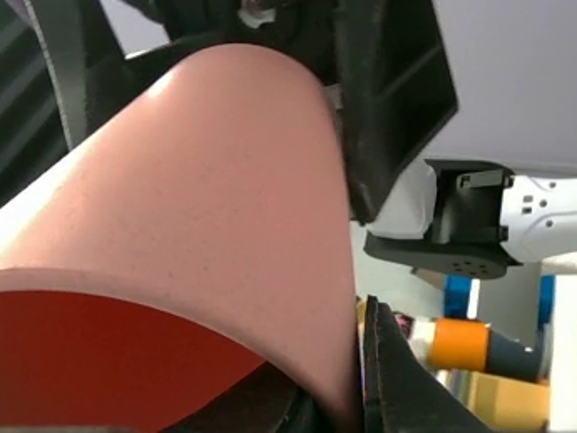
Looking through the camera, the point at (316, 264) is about 115 mm away.
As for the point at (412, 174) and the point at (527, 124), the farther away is the point at (527, 124).
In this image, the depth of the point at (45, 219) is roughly 100 mm.
